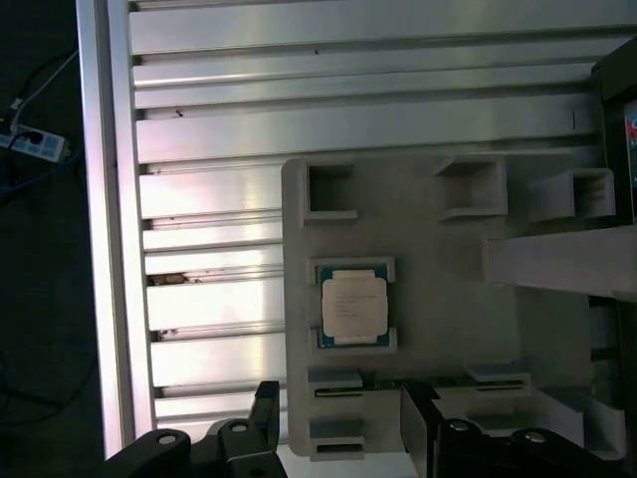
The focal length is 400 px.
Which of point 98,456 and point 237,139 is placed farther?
point 98,456

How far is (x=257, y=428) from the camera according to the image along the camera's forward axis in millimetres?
108

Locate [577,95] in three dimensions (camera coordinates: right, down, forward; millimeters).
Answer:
(194, -111, 290)

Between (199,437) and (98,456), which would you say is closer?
(199,437)

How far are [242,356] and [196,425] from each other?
59 mm

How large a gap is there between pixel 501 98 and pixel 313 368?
0.786ft

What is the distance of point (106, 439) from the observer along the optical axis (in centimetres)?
27.4

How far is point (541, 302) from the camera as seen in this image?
280mm

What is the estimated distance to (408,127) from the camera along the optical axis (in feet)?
0.939

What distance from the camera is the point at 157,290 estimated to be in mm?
279

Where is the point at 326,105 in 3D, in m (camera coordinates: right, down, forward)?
(0.007, -0.102, 0.287)

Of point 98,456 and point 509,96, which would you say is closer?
point 509,96

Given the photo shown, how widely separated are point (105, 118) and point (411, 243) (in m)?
0.237

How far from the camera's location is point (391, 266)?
10.44 inches

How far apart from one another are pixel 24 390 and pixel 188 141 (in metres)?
1.186

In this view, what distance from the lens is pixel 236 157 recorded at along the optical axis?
0.284m

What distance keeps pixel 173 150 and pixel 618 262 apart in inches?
10.50

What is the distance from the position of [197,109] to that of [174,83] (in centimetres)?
2.5

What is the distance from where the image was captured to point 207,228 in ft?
0.925

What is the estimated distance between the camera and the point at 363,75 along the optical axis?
0.287m

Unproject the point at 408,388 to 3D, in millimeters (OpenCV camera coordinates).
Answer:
(34, 53, 146)
